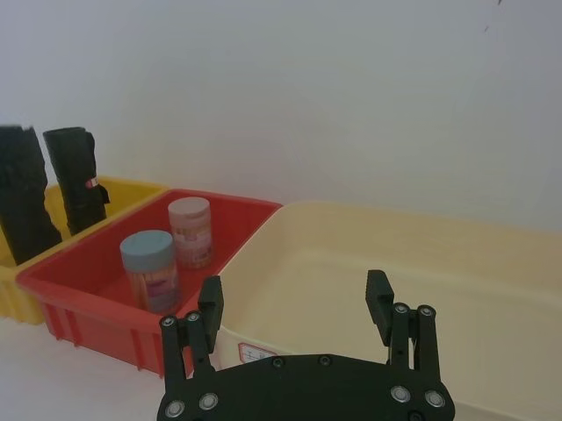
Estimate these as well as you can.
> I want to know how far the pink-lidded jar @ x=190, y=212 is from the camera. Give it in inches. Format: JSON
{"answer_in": 16}
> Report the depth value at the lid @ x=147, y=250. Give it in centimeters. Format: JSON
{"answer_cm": 32}
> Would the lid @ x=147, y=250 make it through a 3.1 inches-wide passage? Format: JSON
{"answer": true}
